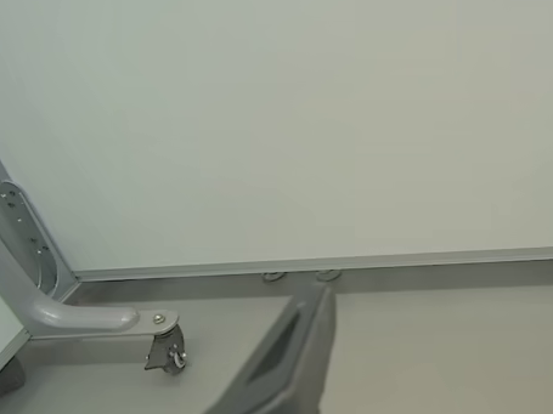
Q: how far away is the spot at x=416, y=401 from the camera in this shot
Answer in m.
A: 0.677 metres
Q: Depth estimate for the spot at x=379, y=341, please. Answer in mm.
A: 787 millimetres
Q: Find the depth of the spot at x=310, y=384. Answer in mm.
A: 94 millimetres
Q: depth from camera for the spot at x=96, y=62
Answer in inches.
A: 32.0 inches
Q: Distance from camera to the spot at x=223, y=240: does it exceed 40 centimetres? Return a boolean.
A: True
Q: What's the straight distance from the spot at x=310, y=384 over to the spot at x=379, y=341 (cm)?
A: 72.2 centimetres
